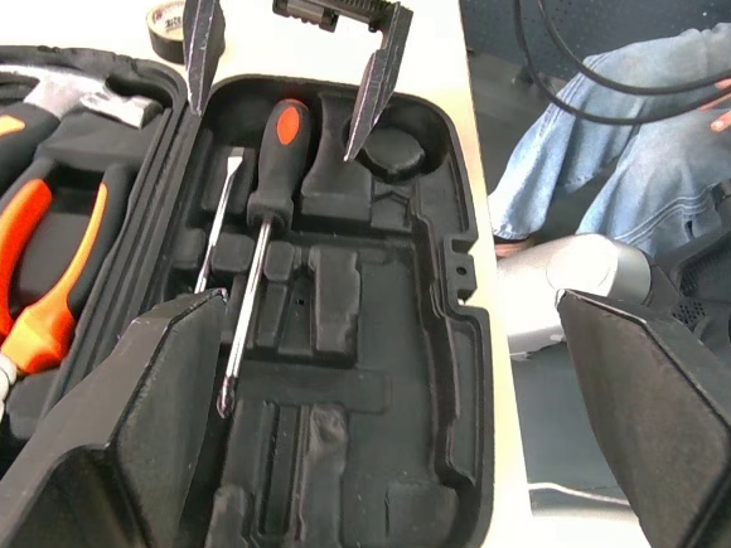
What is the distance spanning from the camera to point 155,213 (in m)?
0.22

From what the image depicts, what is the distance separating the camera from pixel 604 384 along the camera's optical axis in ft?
0.28

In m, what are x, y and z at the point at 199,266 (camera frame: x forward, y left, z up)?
(0.213, 0.072, 0.003)

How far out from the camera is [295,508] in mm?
166

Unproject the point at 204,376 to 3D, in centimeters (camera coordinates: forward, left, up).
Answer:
(9.0, 2.9, -1.9)

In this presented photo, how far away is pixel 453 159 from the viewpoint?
0.27 meters

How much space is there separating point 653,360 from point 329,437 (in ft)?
0.42

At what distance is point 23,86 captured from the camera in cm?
26.2

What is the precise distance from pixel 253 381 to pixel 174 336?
13.0 cm

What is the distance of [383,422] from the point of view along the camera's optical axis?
7.90 inches

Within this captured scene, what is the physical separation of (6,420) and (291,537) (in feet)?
0.35

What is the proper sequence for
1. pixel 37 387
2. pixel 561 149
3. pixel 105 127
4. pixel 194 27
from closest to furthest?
pixel 37 387
pixel 194 27
pixel 105 127
pixel 561 149

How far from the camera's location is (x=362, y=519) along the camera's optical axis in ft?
0.58

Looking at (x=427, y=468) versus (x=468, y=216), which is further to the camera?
(x=468, y=216)

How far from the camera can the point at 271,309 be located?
8.14 inches

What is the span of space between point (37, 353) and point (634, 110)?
87.3cm

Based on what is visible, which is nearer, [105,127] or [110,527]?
[110,527]

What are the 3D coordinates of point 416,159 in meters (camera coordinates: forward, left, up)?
(0.273, -0.028, 0.063)

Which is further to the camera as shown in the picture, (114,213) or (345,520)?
(114,213)

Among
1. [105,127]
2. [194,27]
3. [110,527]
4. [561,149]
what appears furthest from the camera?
[561,149]

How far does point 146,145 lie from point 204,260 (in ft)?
0.25

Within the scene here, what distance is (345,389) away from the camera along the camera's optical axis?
0.674 ft

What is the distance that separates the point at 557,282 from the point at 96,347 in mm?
357
